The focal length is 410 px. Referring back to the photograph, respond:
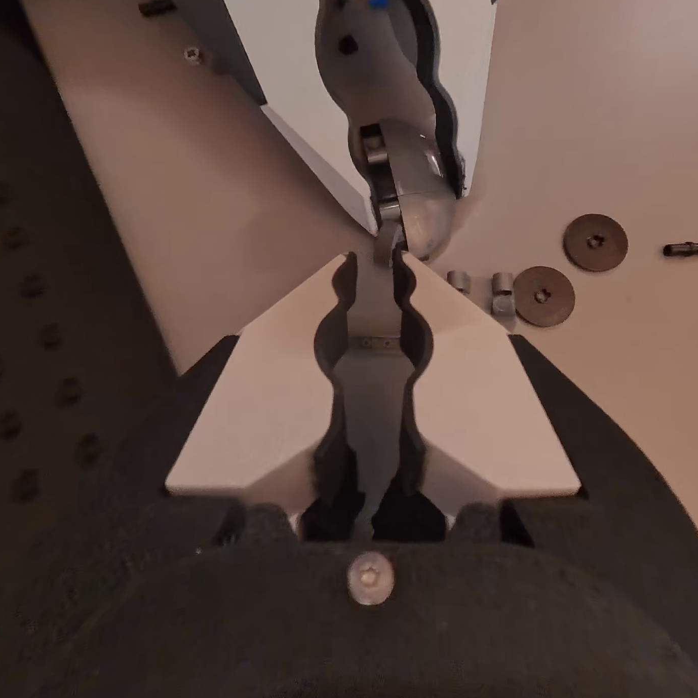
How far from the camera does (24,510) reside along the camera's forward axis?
0.151 meters

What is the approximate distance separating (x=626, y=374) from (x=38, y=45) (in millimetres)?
306

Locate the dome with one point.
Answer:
(415, 193)

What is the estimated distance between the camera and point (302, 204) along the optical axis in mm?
170

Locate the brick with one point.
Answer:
(384, 248)

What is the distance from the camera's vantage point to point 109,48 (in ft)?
0.616

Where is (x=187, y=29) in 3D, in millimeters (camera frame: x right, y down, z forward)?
(-79, -157, 184)

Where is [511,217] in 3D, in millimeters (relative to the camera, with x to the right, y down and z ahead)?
(68, -56, 158)

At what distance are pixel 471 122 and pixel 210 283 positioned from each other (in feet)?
0.394

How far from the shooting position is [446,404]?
7.8 cm

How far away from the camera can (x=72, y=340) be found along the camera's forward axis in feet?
0.509

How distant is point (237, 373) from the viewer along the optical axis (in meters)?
0.087

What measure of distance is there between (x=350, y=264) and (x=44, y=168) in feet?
0.470

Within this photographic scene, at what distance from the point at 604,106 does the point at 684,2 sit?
0.066 meters

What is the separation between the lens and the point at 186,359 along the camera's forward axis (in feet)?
0.561

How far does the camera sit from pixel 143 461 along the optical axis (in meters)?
0.072
